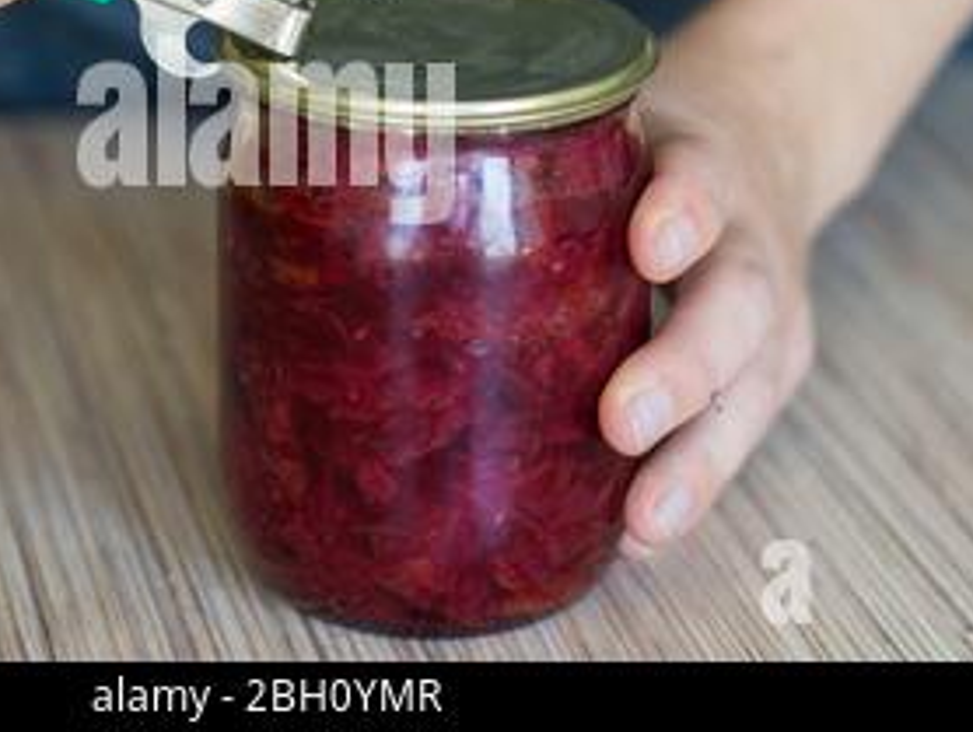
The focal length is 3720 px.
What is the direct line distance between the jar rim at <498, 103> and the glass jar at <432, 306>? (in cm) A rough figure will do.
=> 4 cm
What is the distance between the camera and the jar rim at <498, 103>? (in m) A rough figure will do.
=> 0.71 m
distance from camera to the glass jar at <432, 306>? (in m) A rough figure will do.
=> 0.72 m
